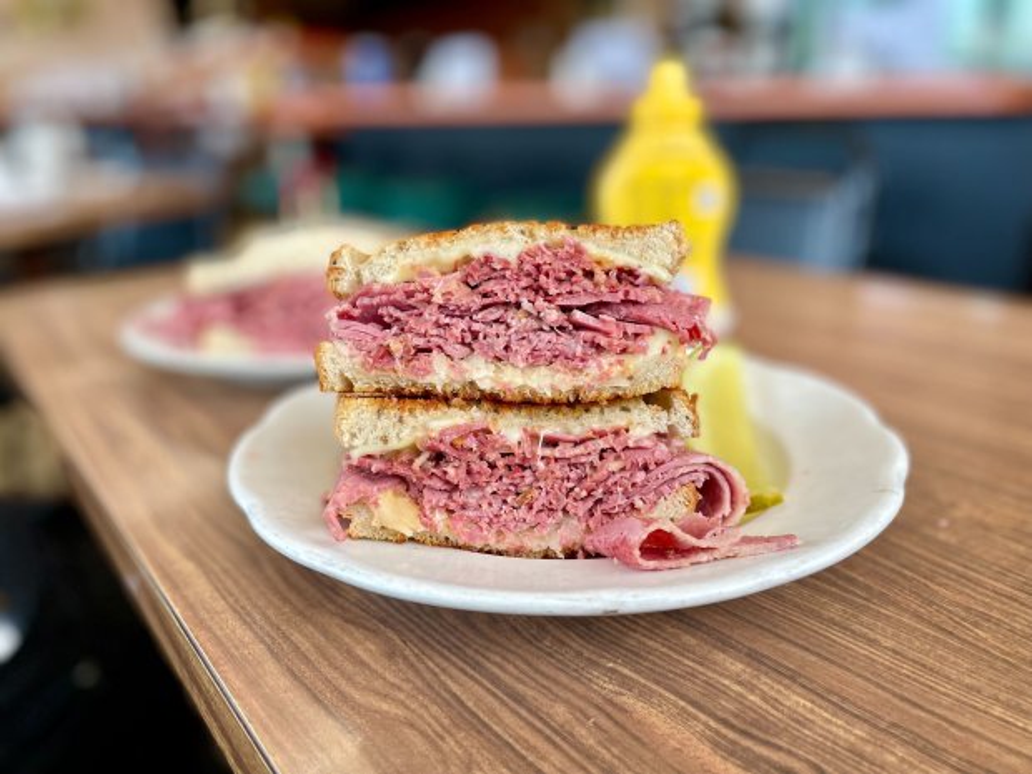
**What distance is the corned beef sandwich at 538,481 from the camera at (millimetres)?**
428mm

**How far is the toasted rye bread slice at 508,378 from where the picture was taken (millimetres)?**
440mm

**How far apart are the point at 881,555 and the corned beef sandwich at 538,481 in real space, point to point (millimetres)?**
121mm

**Tell me the distance between the camera and the point at 881,555. Use millimetres.**
432mm

**How far away does the white ceramic plate at 813,508 sit from the point where this was shot (millimetres)?**
428mm

**Guess how far the point at 375,473 is from the lens. Use millimetres.**
438mm

